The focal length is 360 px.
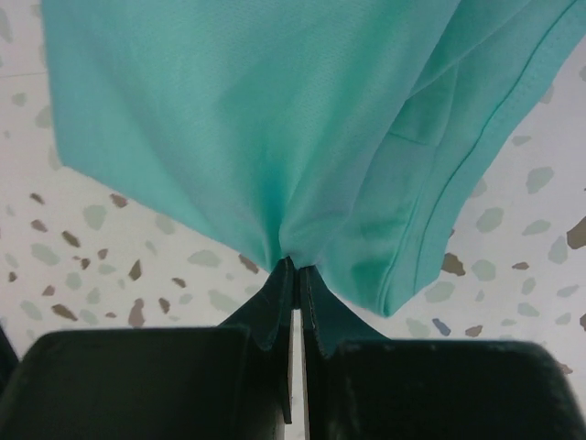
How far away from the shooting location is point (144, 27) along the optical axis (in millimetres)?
151

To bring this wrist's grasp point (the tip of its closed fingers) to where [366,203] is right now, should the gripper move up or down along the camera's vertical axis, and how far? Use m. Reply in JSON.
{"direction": "up", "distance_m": 0.030}

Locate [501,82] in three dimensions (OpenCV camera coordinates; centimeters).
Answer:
(9.1, -6.5, 16.1)

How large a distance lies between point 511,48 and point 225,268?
0.190 m

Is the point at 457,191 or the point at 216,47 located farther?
the point at 457,191

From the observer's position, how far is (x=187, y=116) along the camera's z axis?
160mm

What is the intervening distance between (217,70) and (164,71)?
25mm

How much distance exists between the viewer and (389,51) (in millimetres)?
131

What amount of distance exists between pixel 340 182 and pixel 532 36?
10.5cm

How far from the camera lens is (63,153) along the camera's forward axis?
0.211 metres

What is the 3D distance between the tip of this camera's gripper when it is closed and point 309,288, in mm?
41

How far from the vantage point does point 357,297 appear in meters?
0.210

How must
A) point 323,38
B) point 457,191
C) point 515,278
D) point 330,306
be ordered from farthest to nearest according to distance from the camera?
point 515,278 > point 457,191 > point 323,38 > point 330,306

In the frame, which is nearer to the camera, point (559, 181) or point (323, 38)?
point (323, 38)

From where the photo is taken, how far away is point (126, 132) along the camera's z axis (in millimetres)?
186

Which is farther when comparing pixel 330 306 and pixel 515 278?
pixel 515 278

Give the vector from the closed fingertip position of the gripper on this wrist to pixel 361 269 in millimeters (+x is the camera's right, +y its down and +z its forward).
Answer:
(35, 7, 52)

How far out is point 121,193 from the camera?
21.8 centimetres

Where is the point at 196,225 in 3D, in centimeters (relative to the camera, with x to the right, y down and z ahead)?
(-6.0, 0.0, 20.9)

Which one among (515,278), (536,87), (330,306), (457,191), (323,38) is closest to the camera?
(330,306)

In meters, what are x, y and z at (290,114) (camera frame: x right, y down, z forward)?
(-0.004, -0.047, 0.152)

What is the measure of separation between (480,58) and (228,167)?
0.121m

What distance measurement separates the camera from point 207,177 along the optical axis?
16.7cm

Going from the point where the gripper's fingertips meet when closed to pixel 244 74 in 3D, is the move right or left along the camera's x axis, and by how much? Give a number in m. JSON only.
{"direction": "left", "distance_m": 0.022}

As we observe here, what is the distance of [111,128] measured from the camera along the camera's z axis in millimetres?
189

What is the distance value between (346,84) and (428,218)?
0.088m

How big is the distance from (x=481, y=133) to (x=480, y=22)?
0.048 metres
